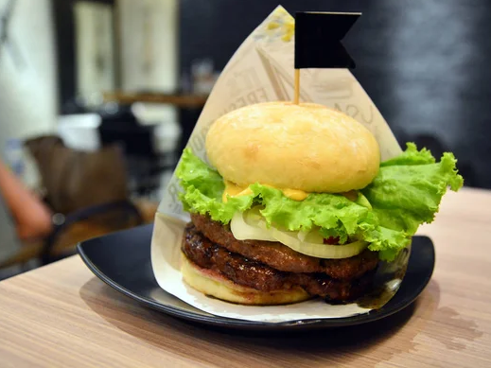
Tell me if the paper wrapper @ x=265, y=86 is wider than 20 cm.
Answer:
no
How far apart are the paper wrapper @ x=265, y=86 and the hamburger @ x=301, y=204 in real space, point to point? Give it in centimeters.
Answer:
Looks like 13.5 cm.
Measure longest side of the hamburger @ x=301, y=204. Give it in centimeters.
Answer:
About 16.2 cm.
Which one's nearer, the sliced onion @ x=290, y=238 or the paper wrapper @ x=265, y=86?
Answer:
Should be the sliced onion.
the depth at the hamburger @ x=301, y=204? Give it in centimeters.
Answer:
Roughly 44.7 cm from the viewpoint.
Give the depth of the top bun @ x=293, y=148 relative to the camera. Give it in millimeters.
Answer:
I'd say 451 mm.
